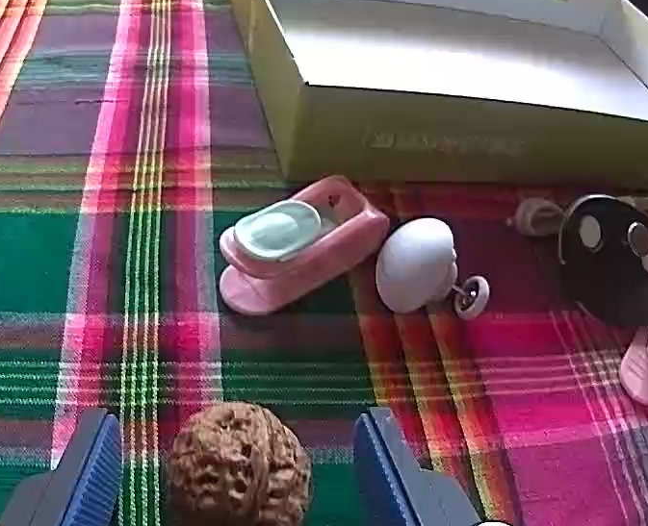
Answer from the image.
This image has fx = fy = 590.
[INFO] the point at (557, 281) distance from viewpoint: 7.2 inches
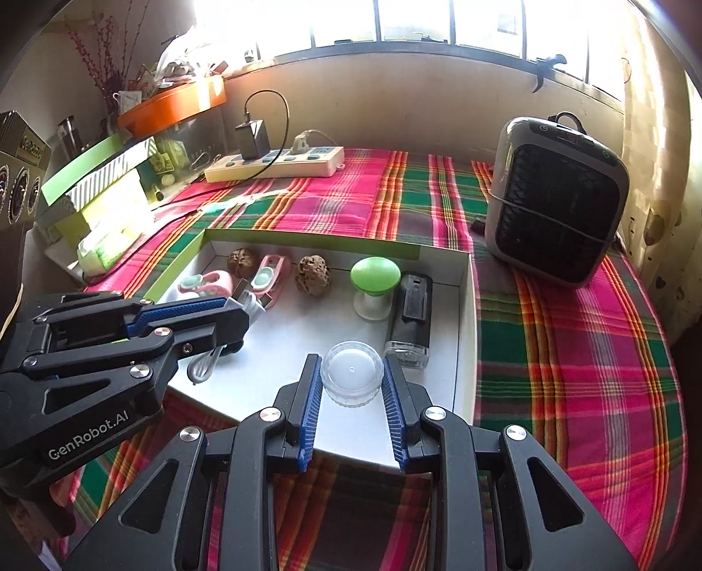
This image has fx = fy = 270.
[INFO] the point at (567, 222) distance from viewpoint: 5.9 inches
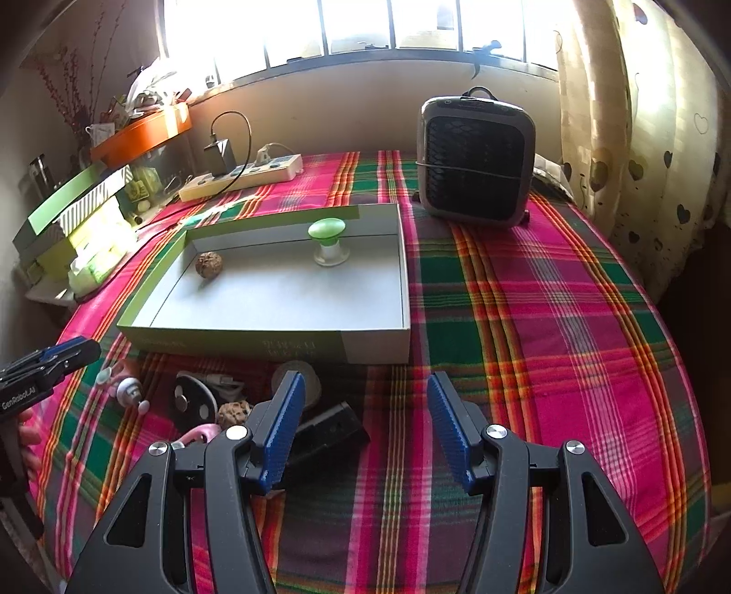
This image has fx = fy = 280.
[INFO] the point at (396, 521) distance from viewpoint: 4.3 inches
